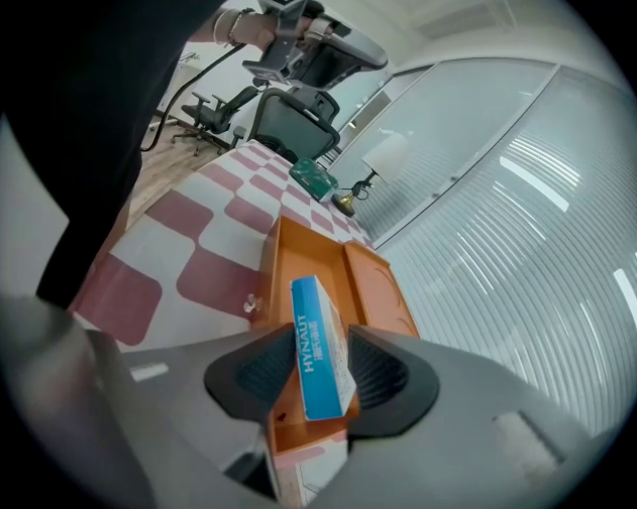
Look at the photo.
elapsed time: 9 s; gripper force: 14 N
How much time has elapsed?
The elapsed time is 9 s.
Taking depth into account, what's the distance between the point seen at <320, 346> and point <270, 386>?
~4.2 centimetres.
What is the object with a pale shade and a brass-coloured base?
It is a table lamp.
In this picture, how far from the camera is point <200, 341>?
~11.2 centimetres.
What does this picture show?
A gripper holds a blue-and-white box over an open orange container on a table with a checkered cloth, in a room with office chairs and glass partitions.
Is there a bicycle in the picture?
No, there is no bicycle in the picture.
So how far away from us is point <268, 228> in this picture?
~27.0 centimetres.
